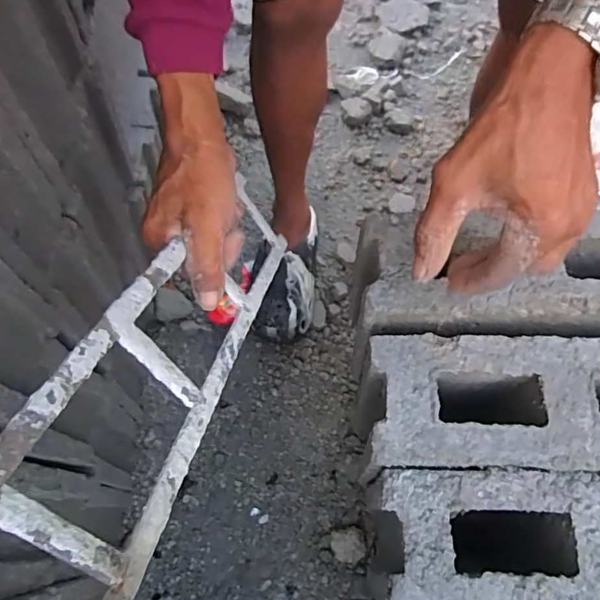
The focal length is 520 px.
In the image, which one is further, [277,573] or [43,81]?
[277,573]

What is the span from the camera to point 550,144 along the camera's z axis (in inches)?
10.68

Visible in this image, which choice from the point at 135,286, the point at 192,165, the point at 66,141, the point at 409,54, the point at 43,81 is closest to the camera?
the point at 135,286

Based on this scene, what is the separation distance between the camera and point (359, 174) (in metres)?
0.99

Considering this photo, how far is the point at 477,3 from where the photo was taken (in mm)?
1217

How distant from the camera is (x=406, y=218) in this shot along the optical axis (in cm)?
42.9

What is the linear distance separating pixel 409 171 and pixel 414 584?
31.81 inches

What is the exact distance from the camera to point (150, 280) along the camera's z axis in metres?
0.32

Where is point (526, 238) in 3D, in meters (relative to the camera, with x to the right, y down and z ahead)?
(0.123, -0.033, 0.281)

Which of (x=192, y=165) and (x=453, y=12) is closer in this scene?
(x=192, y=165)

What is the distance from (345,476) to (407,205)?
19.65 inches

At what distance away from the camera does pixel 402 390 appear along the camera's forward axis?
0.38 metres

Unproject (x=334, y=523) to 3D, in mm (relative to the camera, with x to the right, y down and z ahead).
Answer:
(51, 324, 735)

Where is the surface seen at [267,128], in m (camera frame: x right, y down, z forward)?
(-0.042, -0.223, 0.689)

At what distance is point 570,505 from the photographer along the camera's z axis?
34.5 centimetres

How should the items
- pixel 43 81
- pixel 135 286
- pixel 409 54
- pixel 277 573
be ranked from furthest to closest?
pixel 409 54
pixel 277 573
pixel 43 81
pixel 135 286

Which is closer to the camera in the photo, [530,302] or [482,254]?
[482,254]

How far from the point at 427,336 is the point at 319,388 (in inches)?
17.44

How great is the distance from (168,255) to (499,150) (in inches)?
8.35

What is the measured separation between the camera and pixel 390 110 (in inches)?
40.97

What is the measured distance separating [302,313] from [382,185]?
32.7 centimetres

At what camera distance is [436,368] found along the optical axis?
0.38 metres

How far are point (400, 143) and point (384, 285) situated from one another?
0.70 m
